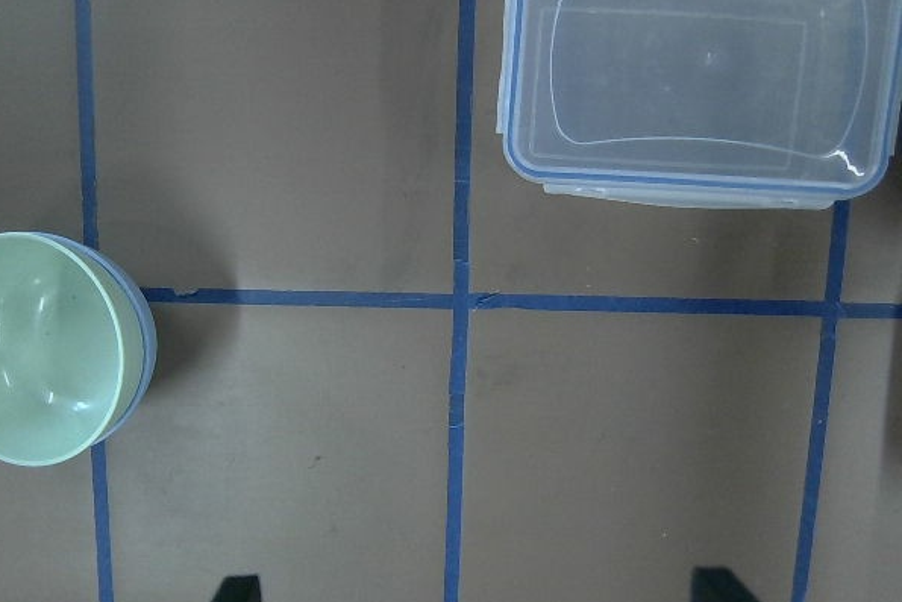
1. Is the green bowl seen at <38, 340> left or right of the robot hand?
left
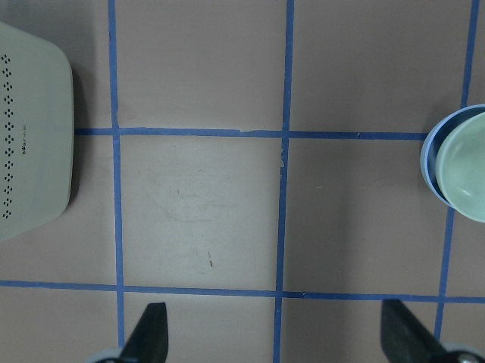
2. Is the green bowl seen at <460, 159> left or right of the robot hand?
right
